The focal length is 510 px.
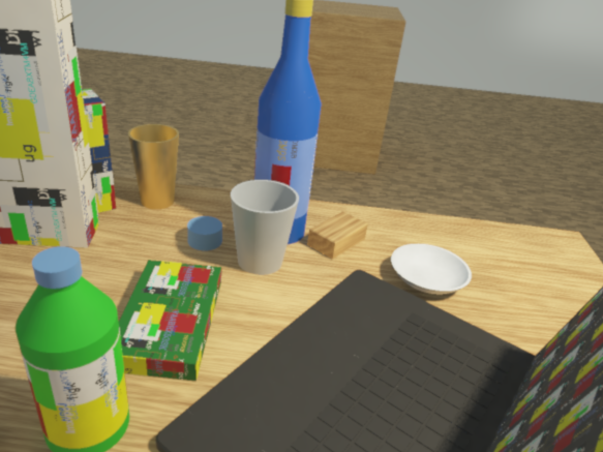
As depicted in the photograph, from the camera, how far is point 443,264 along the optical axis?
67.2 cm

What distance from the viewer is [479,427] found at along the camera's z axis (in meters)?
0.454

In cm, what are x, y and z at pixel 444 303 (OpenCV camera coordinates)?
(17.0, 9.3, 61.7)

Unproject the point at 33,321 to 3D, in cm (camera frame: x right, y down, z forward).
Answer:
(-18.1, 6.4, 33.3)

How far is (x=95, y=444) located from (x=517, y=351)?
0.419m

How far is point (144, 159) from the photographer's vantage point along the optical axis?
0.682 metres

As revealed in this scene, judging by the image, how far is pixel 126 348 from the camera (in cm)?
46.8

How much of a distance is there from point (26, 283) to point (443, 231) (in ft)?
1.844

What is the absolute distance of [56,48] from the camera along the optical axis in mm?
505

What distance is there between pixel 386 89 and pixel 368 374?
100.53 inches

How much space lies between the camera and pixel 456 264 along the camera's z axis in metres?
0.662

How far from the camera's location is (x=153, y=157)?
67.9cm

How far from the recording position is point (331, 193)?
2846 millimetres

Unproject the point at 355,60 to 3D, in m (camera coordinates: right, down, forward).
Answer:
(0.287, -0.890, 2.777)

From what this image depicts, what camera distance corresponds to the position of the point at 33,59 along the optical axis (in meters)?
0.509

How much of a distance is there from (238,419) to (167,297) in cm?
16.4

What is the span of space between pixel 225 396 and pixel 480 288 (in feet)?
1.189
